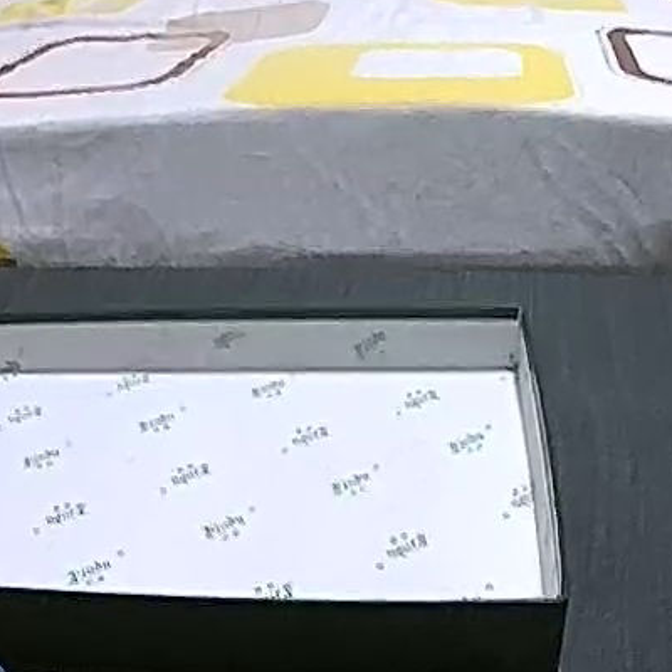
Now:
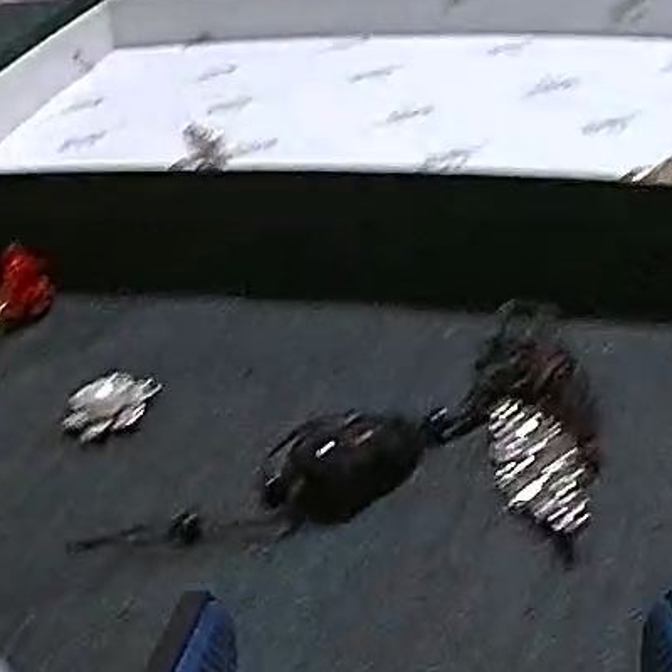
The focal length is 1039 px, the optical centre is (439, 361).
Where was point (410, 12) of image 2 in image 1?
[186, 354]
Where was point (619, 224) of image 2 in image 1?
[355, 628]
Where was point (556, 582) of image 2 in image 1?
out of view
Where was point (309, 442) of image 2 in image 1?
out of view
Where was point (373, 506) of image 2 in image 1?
out of view
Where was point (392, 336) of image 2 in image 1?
out of view
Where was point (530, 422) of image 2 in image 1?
out of view
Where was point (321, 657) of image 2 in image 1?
out of view
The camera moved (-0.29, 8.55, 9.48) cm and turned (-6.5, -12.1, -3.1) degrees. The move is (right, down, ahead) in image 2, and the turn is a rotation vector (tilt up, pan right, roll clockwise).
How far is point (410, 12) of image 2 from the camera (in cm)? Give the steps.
Match in image 1: (186, 354)
Lens distortion: too large to triangulate
Depth ≈ 43.7 cm
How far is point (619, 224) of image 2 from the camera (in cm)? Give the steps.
Match in image 1: (355, 628)
Lens distortion: too large to triangulate
Depth ≈ 25.0 cm
